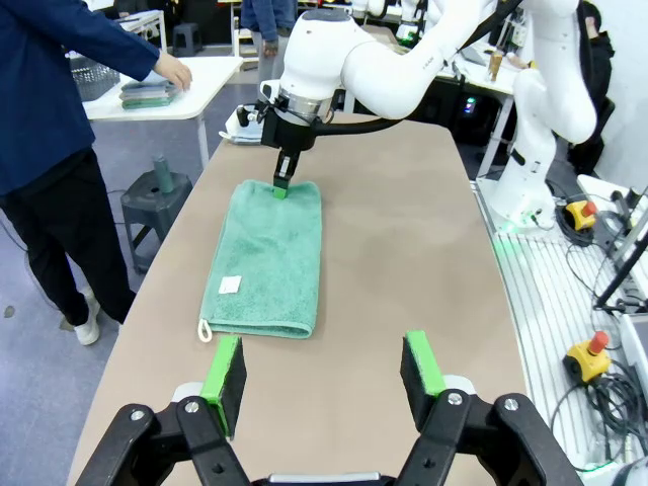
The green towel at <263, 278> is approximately seventeen centimetres in width.
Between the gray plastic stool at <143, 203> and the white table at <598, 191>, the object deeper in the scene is the gray plastic stool.
